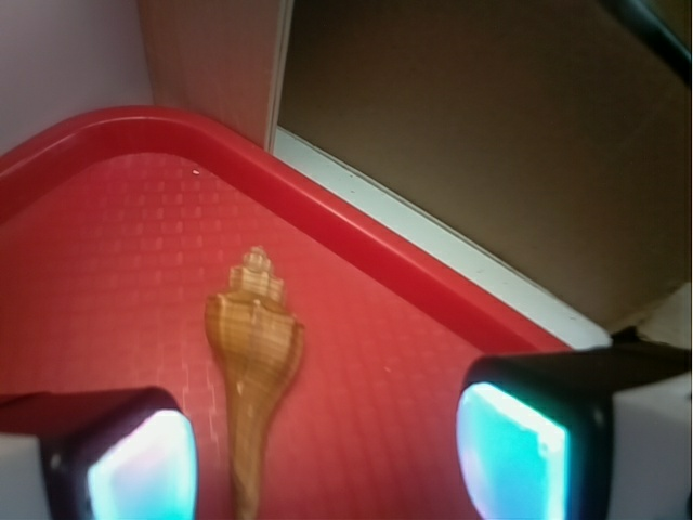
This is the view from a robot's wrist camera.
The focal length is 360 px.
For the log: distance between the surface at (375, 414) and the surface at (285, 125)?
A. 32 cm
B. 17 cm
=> B
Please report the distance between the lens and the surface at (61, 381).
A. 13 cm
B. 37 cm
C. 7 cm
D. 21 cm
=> A
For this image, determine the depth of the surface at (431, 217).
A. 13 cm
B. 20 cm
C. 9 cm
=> B
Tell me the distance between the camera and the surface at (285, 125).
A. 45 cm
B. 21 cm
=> B
